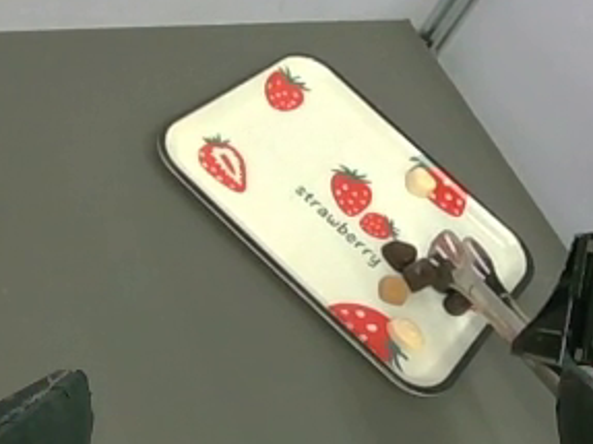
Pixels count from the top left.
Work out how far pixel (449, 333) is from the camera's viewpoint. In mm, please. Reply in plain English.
Looking through the camera, pixel (449, 333) is about 758 millimeters away.
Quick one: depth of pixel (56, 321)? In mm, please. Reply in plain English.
From where the picture was taken, pixel (56, 321) is about 612 millimeters away.
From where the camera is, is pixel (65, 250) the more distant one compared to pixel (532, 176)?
No
